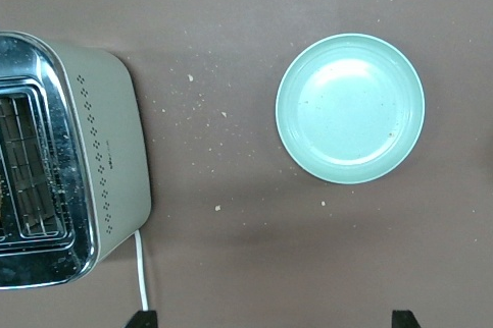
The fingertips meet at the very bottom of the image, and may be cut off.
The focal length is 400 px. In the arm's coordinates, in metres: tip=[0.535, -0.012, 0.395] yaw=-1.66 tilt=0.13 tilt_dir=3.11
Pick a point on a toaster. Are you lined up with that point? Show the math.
Toaster: pixel (94, 155)
Going straight down, the gripper lands at: (291, 154)
Error right in the picture ≈ -0.194 m
Error up in the picture ≈ 0.029 m
Picture right, in the arm's axes = (cos(yaw), sin(yaw)) = (cos(-1.66), sin(-1.66)) = (-0.089, -0.996)
Picture up, in the arm's axes = (-sin(yaw), cos(yaw)) = (0.996, -0.089)
Move = error right × picture right + error up × picture up = -0.194 × (-0.089, -0.996) + 0.029 × (0.996, -0.089) = (0.046, 0.191) m
Target = tip + move = (0.535, -0.012) + (0.046, 0.191) = (0.581, 0.179) m
Length of the move = √(0.046² + 0.191²) = 0.196 m
Lined up (within 0.02 m)? 0.196 ≥ 0.02, so no
